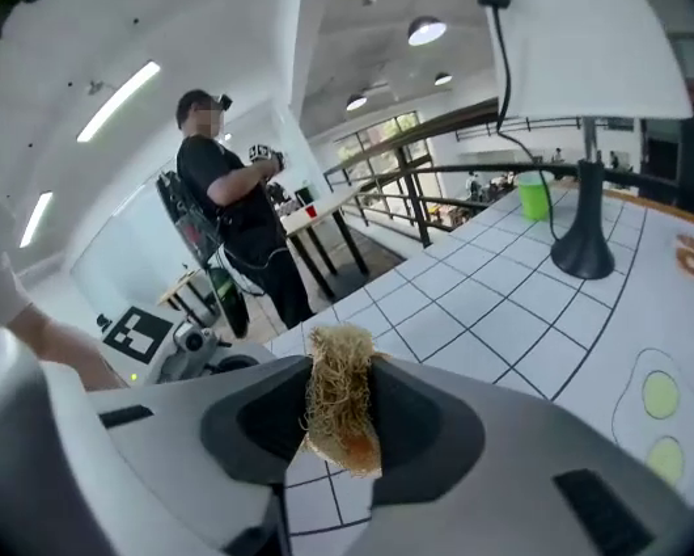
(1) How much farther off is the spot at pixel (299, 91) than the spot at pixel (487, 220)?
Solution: About 5.2 feet further away.
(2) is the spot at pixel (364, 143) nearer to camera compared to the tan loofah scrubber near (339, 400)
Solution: no
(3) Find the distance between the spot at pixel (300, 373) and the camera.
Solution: About 0.3 feet from the camera.
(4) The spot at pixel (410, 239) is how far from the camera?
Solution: Approximately 6.0 feet.
